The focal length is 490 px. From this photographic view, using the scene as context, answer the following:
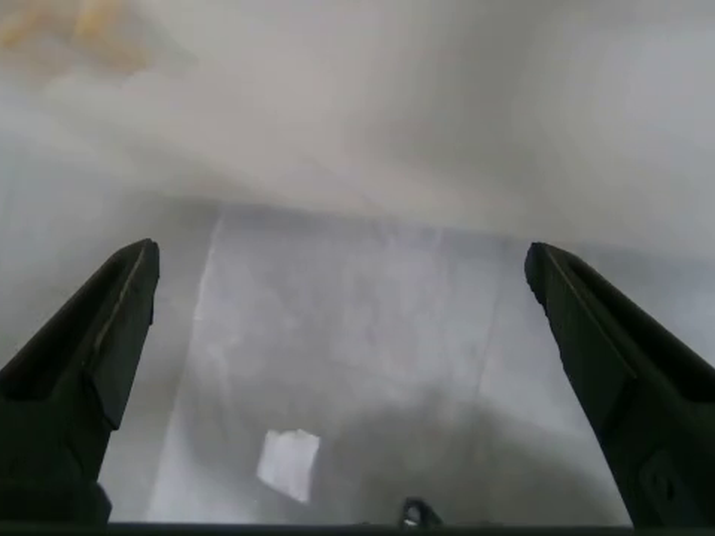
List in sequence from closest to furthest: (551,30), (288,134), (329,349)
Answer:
(551,30) → (288,134) → (329,349)

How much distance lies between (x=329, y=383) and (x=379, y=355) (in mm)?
96

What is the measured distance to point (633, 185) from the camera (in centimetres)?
36.8

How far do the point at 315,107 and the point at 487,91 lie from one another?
0.380 feet

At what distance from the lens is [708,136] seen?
0.28 metres

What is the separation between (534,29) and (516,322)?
1.683 feet

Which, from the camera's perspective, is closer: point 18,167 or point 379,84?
point 379,84

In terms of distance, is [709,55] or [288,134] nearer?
[709,55]

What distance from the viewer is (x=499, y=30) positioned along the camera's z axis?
0.693 feet

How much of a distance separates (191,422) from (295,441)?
236 millimetres

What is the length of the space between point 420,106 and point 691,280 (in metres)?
0.47

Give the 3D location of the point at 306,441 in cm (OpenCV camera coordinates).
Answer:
(-8.4, 27.9, 78.2)

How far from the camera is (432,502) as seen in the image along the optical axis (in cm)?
67.9

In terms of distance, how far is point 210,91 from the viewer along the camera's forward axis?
32.6 cm

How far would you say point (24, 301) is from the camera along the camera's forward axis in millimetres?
652

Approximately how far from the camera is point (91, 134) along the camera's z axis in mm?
497

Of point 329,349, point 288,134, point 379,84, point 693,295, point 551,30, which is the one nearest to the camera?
point 551,30

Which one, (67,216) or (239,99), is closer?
(239,99)

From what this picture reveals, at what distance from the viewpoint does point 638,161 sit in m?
0.33

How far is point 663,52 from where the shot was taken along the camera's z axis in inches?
8.27

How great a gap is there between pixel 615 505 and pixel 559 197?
1.275 feet

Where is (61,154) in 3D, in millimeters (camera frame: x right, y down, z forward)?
(-401, -155, 627)

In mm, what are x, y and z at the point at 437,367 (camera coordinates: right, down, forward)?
(111, 140, 709)
